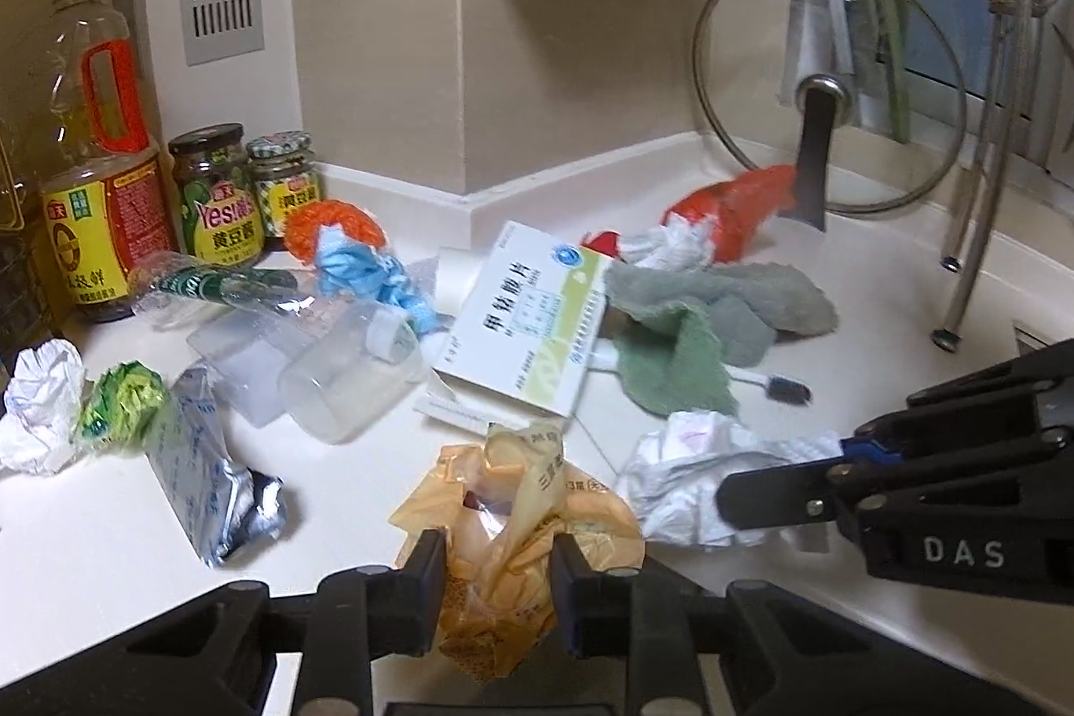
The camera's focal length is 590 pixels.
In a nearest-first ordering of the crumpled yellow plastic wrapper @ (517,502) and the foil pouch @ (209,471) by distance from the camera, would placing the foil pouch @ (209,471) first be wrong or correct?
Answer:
Wrong
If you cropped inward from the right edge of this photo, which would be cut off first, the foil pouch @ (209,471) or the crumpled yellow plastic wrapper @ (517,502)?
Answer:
The crumpled yellow plastic wrapper
